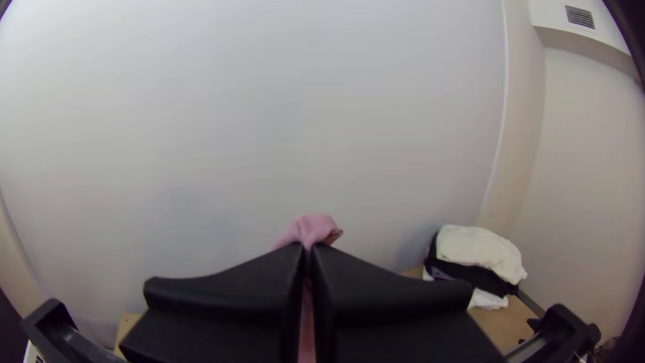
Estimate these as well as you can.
From where this photo was taken, how far away is point (172, 9)? A rough figure will do. -> 27 centimeters
How far away does point (497, 148) sit from the point where this was shot? A rough figure will do. -> 85 centimeters
I'd like the distance from the camera to point (332, 255). A rough figure will do. -> 8 centimeters
Which of these is closer to the viewer: point (119, 150) or point (135, 312)? -> Point (119, 150)
In three-dimensional space, how far apart are point (332, 255) and point (172, 9)? A rough figure will do. -> 49 centimeters
Camera distance of point (215, 181)? A rough figure will do. -> 46 centimeters
What is the distance between the camera and point (353, 117)? A rough figure will do. -> 52 centimeters
